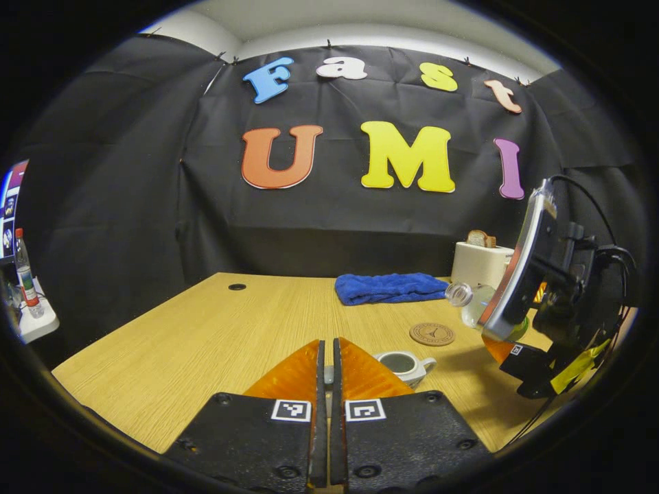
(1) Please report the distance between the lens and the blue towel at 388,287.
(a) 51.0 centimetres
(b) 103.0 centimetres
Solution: (a)
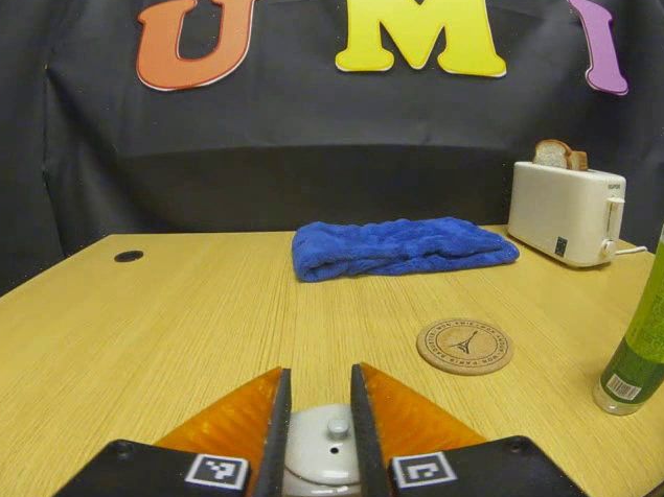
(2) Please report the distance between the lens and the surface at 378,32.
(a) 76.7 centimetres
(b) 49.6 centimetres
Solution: (b)
